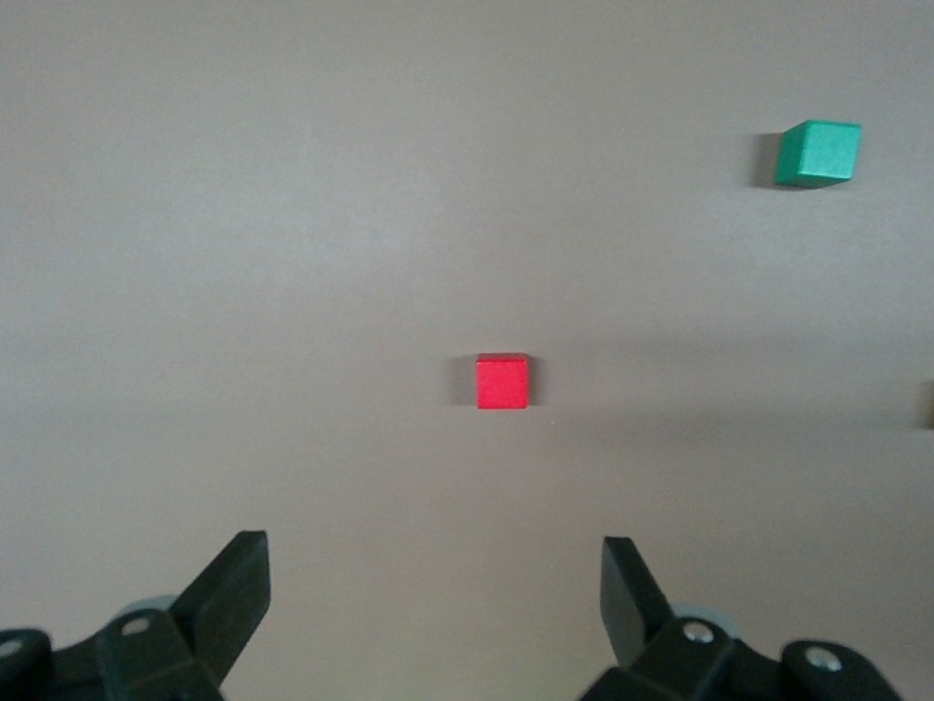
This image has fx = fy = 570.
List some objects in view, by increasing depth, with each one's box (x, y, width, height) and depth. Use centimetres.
1. teal cube: [775, 120, 86, 68]; 51.3 cm
2. red cube: [476, 353, 52, 56]; 56.0 cm

